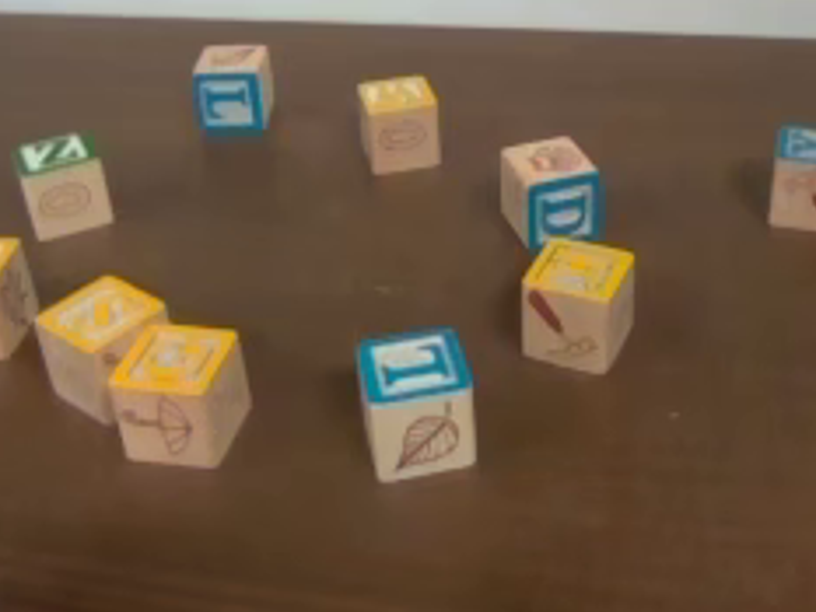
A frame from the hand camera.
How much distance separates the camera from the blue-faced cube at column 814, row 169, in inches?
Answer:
about 17.3 inches
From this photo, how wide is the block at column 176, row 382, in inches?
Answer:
about 1.7 inches
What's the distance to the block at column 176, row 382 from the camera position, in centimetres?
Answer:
about 33.2 centimetres
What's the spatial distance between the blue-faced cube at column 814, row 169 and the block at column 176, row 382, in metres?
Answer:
about 0.249 metres
